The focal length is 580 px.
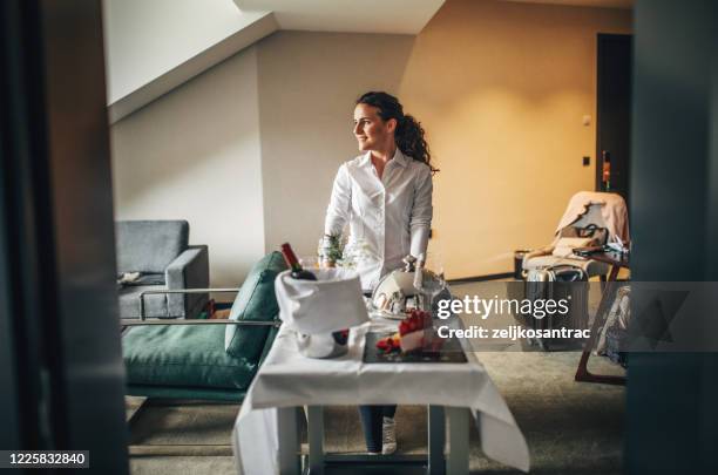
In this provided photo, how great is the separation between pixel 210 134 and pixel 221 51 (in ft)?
2.87

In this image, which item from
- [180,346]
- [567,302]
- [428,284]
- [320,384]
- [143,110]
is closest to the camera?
[320,384]

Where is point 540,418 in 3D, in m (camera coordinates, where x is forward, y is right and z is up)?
(3.06, 0.95, -0.95)

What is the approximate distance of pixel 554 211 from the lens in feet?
23.0

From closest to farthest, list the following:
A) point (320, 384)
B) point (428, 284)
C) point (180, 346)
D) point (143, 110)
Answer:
point (320, 384)
point (428, 284)
point (180, 346)
point (143, 110)

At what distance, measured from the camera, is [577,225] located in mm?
4836

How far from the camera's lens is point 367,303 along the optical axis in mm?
2230

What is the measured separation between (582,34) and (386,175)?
524cm

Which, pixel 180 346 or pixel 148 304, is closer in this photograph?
pixel 180 346

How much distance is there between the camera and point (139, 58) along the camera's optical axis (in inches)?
178

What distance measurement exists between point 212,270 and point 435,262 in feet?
14.2

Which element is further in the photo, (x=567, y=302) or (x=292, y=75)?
(x=292, y=75)

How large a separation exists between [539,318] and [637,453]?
3.07 metres

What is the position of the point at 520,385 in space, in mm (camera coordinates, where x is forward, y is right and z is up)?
(3549, 984, -902)

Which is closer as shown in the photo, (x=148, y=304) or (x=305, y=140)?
(x=148, y=304)

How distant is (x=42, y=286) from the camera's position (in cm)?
84

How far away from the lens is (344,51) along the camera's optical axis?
5.93m

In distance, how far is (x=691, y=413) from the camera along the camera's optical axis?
4.54 feet

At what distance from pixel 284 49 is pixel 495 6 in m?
2.43

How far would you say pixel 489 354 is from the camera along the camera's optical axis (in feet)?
13.7

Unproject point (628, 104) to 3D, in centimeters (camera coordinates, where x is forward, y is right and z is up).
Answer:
(710, 329, 162)

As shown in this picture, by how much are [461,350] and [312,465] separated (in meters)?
0.87

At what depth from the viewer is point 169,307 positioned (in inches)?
179
